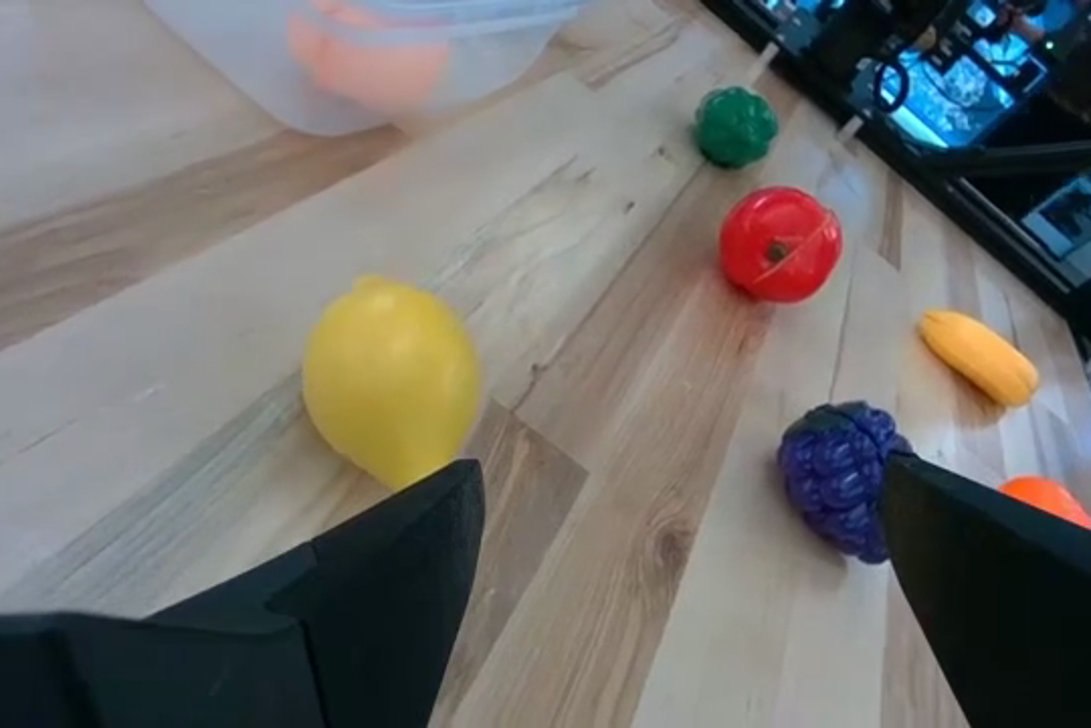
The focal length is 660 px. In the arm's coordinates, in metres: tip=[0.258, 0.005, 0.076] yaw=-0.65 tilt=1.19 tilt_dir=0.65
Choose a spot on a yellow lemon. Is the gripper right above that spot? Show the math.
Yellow lemon: at (392, 362)
Spot straight below the gripper: (463, 649)
Error right in the picture: about -0.043 m
Error up in the picture: about 0.045 m
Picture right, in the arm's axes = (cos(yaw), sin(yaw)) = (cos(-0.65), sin(-0.65)) = (0.796, -0.605)
Picture up, in the arm's axes = (-sin(yaw), cos(yaw)) = (0.605, 0.796)
Move = error right * picture right + error up * picture up = -0.043 * (0.796, -0.605) + 0.045 * (0.605, 0.796) = (-0.007, 0.062) m
Goal = tip + move = (0.258, 0.005) + (-0.007, 0.062) = (0.251, 0.067) m
Distance to move = sqrt((-0.007)^2 + 0.062^2) = 0.062 m
Lined up (within 0.02 m)? 0.062 >= 0.02, so no
